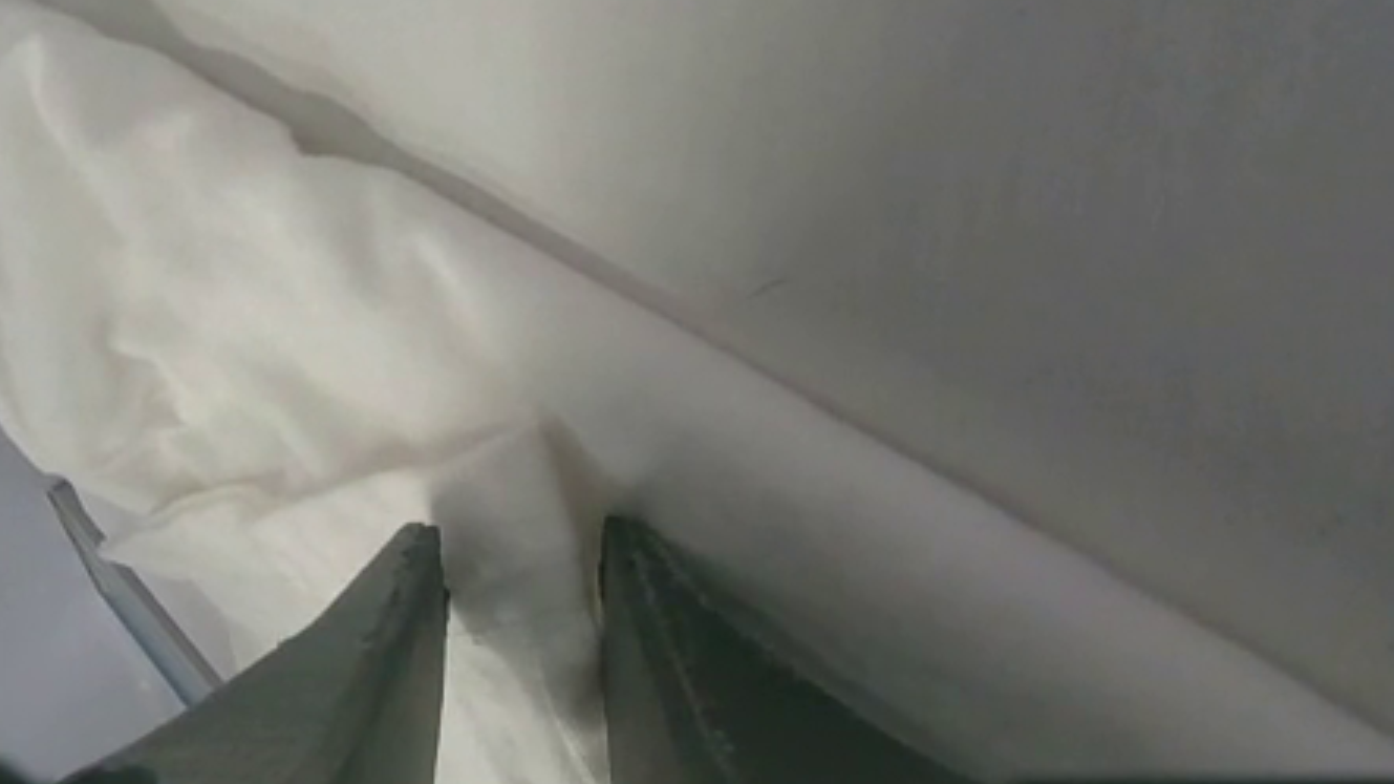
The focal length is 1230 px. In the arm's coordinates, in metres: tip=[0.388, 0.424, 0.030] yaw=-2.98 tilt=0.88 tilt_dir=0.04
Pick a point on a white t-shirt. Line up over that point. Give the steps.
White t-shirt: pixel (218, 316)
Going straight down, the gripper lands at: (541, 528)
Gap right in the picture ~ -0.070 m
Gap up in the picture ~ -0.010 m, after correcting for the viewing angle (in raw pixels, the point is above the landing spot)
Picture right, in the arm's axes = (cos(yaw), sin(yaw)) = (cos(-2.98), sin(-2.98)) = (-0.987, -0.161)
Picture up, in the arm's axes = (-sin(yaw), cos(yaw)) = (0.161, -0.987)
Move = gap right * picture right + gap up * picture up = -0.070 * (-0.987, -0.161) + (-0.010) * (0.161, -0.987) = (0.067, 0.021) m
New position = tip + move = (0.388, 0.424) + (0.067, 0.021) = (0.455, 0.445) m
Length of the move = sqrt(0.067**2 + 0.021**2) = 0.070 m
Lined up before moving (within 0.02 m)? 0.070 >= 0.02, so no
